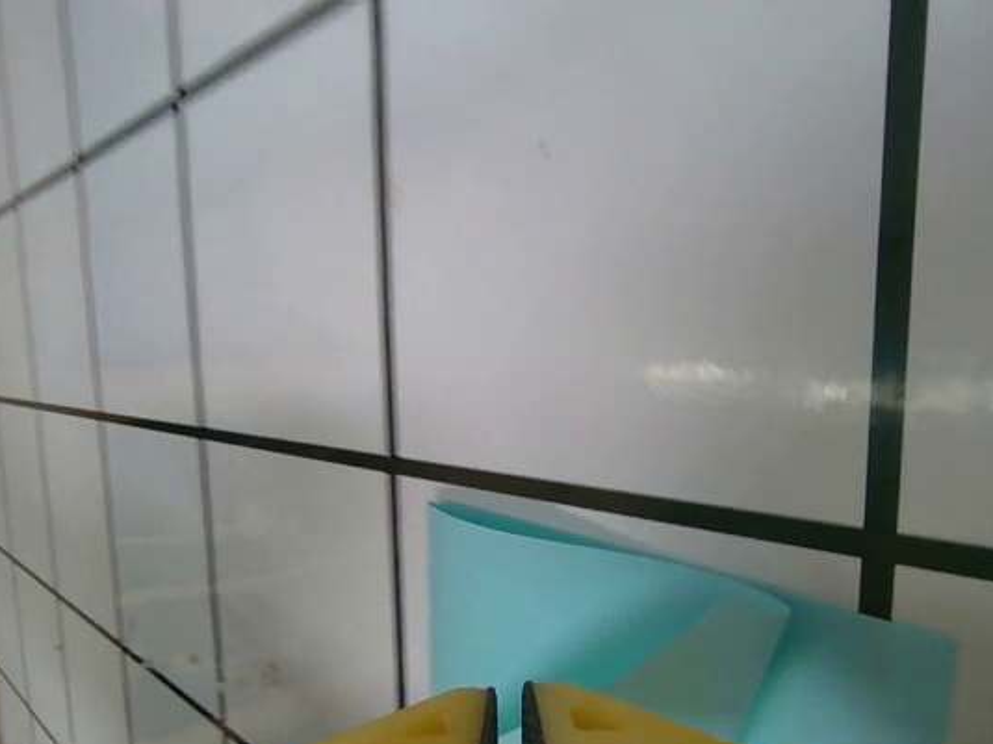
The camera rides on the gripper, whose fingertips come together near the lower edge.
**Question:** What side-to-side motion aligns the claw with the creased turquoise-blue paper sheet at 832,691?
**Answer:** 0.043 meters right

